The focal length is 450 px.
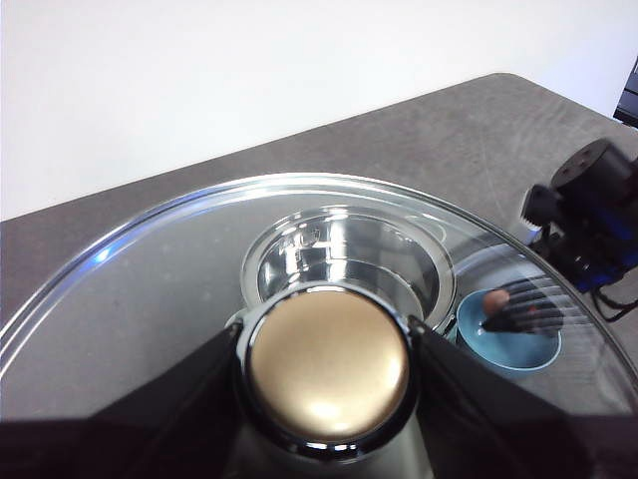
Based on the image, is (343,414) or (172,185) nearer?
(343,414)

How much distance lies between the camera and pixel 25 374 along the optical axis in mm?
179

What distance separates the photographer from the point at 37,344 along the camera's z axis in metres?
0.18

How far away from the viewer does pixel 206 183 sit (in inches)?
34.01

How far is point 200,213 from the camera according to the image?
215 mm

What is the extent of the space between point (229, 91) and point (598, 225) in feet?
2.20

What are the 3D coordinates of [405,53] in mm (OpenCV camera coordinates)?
(173, -411, 998)

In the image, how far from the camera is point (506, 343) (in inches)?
22.03

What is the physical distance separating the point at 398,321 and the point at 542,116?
1.03 metres

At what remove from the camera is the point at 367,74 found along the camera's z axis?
987mm

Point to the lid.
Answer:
[200, 289]

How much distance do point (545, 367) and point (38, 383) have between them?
50.3 centimetres

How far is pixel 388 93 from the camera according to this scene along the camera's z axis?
3.433ft

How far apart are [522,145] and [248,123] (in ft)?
1.82

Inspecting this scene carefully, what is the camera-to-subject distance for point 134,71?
0.76m

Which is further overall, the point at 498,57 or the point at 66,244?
the point at 498,57

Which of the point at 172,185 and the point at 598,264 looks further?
the point at 172,185

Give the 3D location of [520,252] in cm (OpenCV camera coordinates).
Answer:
(9.5, 0.6, 22.1)
